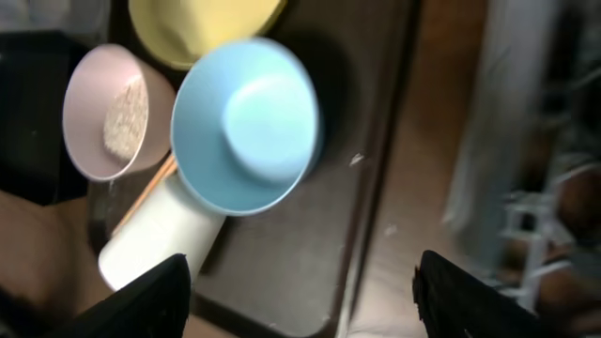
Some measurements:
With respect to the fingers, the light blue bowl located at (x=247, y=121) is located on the left.
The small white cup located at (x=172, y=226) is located 159 millimeters from the end effector's fingertips.
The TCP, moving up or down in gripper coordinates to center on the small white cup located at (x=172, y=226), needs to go 62 millimeters down.
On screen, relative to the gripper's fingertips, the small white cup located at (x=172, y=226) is higher.
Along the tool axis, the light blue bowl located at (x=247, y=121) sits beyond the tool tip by 179 millimeters.
